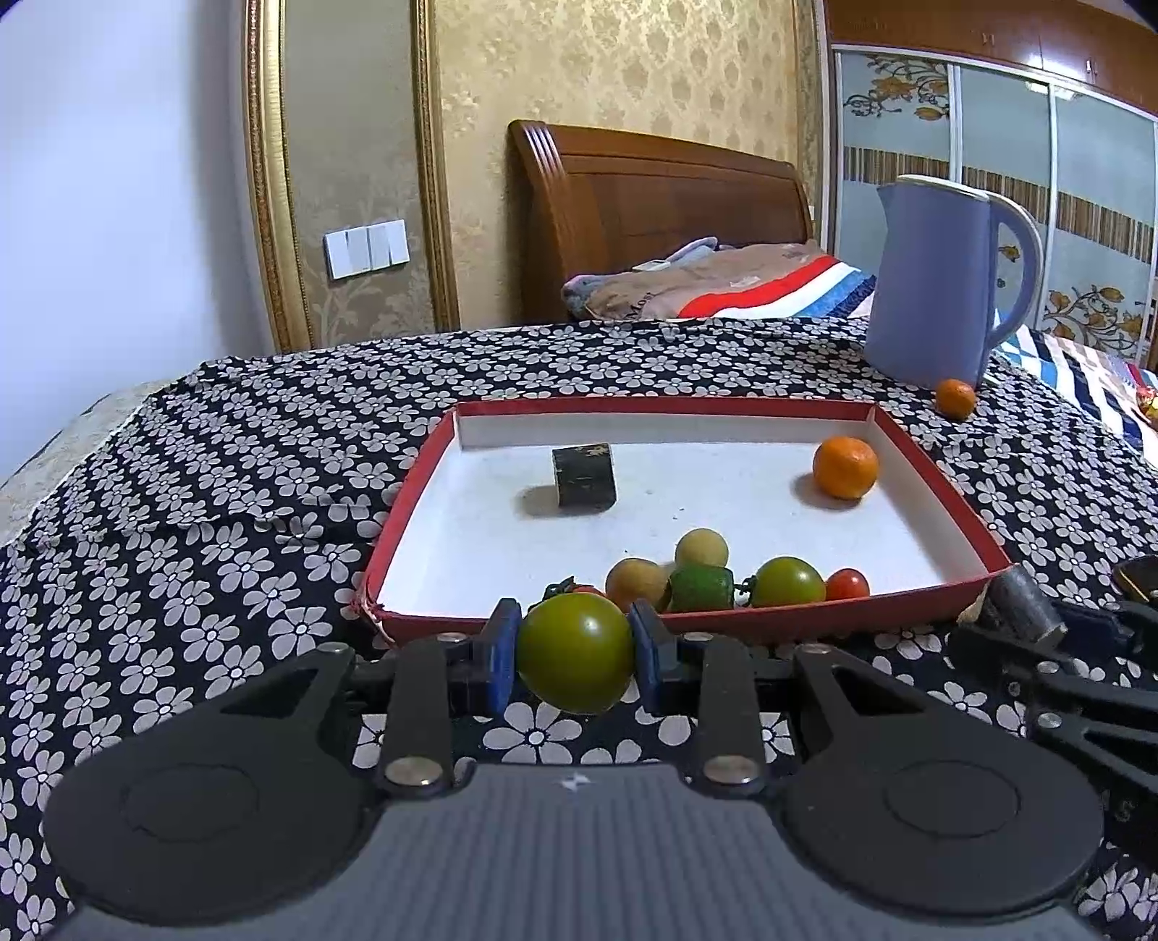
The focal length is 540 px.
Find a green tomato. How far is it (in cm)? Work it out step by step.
Position in the image: (576, 656)
Endpoints: (548, 703), (604, 595)
Apparent span = √((604 − 548)² + (703 − 595)²) = 122 px
Physical span ≈ 3.2 cm
Depth = focal length × physical span ÷ apparent span = 540 × 3.2 ÷ 122 = 14.2 cm
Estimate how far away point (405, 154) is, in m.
0.908
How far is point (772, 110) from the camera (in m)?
1.984
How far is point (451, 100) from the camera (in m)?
0.961
